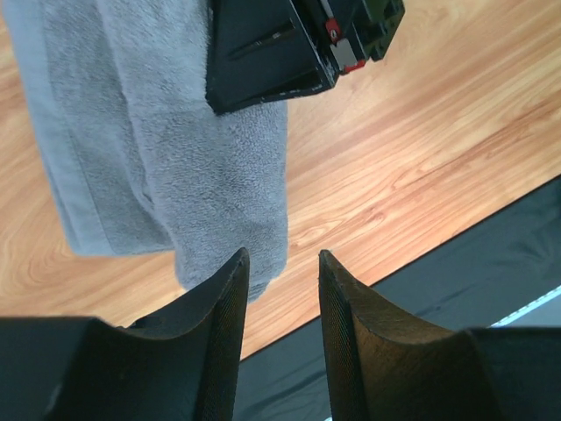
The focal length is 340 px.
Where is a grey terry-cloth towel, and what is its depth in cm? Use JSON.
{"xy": [151, 173], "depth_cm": 17.7}
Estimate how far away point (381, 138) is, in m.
0.257
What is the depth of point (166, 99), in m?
0.167
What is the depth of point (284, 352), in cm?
31.4
